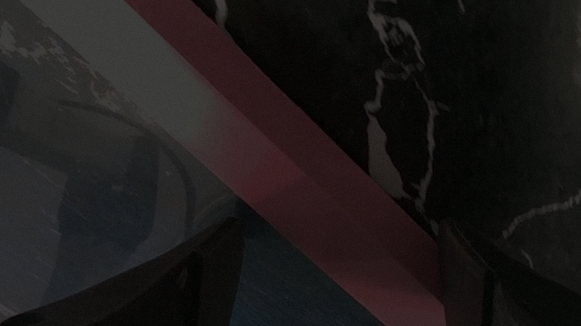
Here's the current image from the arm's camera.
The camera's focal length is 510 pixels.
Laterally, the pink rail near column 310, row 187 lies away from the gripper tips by 6 mm to the left.
